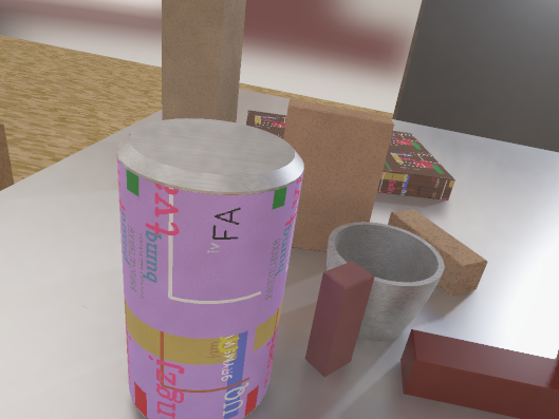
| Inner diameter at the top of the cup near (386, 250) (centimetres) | 6.3 |
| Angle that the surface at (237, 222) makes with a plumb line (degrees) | 0 |
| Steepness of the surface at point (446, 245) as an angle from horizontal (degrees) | 1 |
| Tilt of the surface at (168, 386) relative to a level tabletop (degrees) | 90 |
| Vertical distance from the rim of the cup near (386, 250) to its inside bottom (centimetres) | 4.5 |
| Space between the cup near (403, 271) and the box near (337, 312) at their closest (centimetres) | 0.6 |
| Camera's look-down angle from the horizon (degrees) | 27 |
